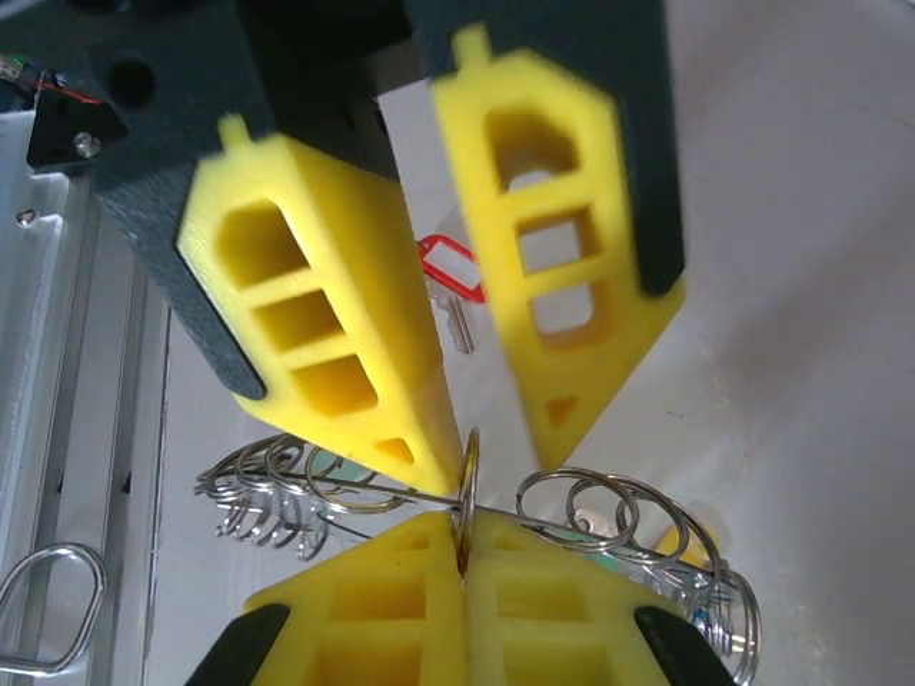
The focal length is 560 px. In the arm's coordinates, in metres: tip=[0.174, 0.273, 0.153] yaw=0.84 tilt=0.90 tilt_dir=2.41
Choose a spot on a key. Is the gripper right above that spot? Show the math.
Key: at (459, 327)
Spot straight below the gripper: (459, 575)
Offset right in the image ≈ -0.001 m
Offset up in the image ≈ 0.109 m
Image right, in the arm's axes = (cos(yaw), sin(yaw)) = (cos(0.84), sin(0.84)) = (0.667, 0.745)
Image up, in the arm's axes = (-sin(yaw), cos(yaw)) = (-0.745, 0.667)
Move = offset right × image right + offset up × image up = -0.001 × (0.667, 0.745) + 0.109 × (-0.745, 0.667) = (-0.082, 0.072) m
Target = tip + move = (0.174, 0.273) + (-0.082, 0.072) = (0.092, 0.345) m
Distance to move = √((-0.082)² + 0.072²) = 0.109 m
Lined up (within 0.02 m)? 0.109 ≥ 0.02, so no
